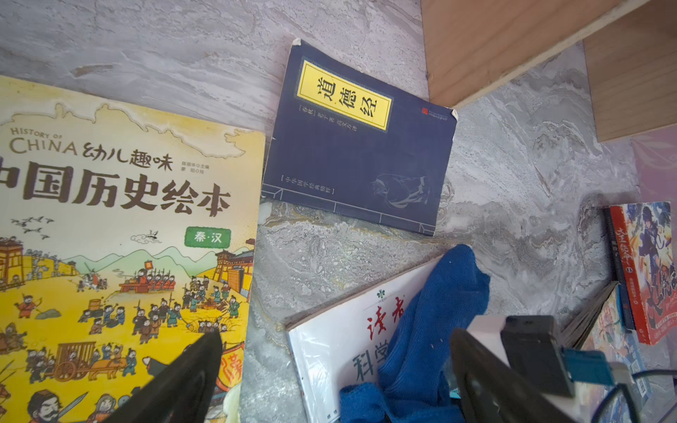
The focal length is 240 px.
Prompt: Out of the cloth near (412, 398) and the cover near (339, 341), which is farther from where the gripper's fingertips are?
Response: the cloth

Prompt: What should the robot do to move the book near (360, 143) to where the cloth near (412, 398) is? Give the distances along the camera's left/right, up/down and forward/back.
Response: right by 4.2 cm, down by 21.1 cm and back by 2.6 cm

